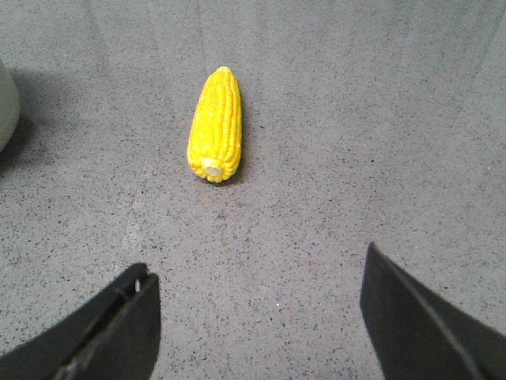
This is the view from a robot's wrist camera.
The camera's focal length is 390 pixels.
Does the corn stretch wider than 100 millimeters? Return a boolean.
false

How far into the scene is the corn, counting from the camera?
I'd estimate 356 millimeters.

